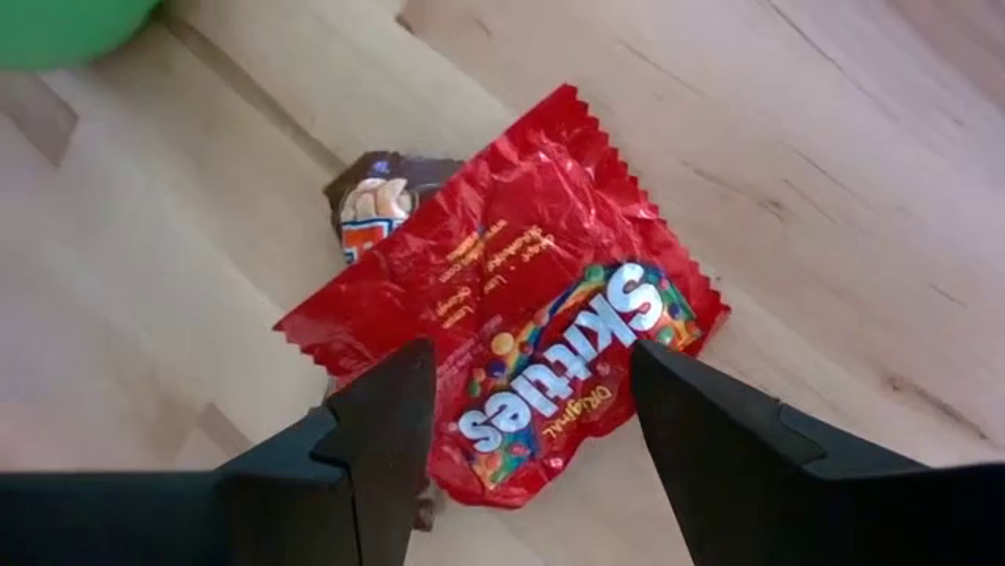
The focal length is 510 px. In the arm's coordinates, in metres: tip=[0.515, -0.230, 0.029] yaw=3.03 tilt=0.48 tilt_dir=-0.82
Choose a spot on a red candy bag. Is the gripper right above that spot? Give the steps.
Red candy bag: pixel (536, 269)
Going straight down, the gripper lands at: (558, 360)
Gap right in the image ≈ -0.004 m
Gap up in the image ≈ 0.020 m
Image right, in the arm's axes = (cos(yaw), sin(yaw)) = (cos(3.03), sin(3.03)) = (-0.994, 0.111)
Image up, in the arm's axes = (-sin(yaw), cos(yaw)) = (-0.111, -0.994)
Move = gap right × image right + gap up × image up = -0.004 × (-0.994, 0.111) + 0.020 × (-0.111, -0.994) = (0.002, -0.020) m
Target = tip + move = (0.515, -0.230) + (0.002, -0.020) = (0.517, -0.250) m
Distance to move = √(0.002² + (-0.020)²) = 0.02010 m
Lined up (within 0.02 m)? 0.02010 ≥ 0.02, so no
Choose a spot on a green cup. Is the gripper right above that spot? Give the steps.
Green cup: pixel (57, 32)
Going straight down, the gripper lands at: (558, 360)
Gap right in the image ≈ -0.126 m
Gap up in the image ≈ 0.080 m
Image right, in the arm's axes = (cos(yaw), sin(yaw)) = (cos(3.03), sin(3.03)) = (-0.994, 0.111)
Image up, in the arm's axes = (-sin(yaw), cos(yaw)) = (-0.111, -0.994)
Move = gap right × image right + gap up × image up = -0.126 × (-0.994, 0.111) + 0.080 × (-0.111, -0.994) = (0.116, -0.094) m
Target = tip + move = (0.515, -0.230) + (0.116, -0.094) = (0.631, -0.324) m
Distance to move = √(0.116² + (-0.094)²) = 0.149 m
Lined up (within 0.02 m)? 0.149 ≥ 0.02, so no
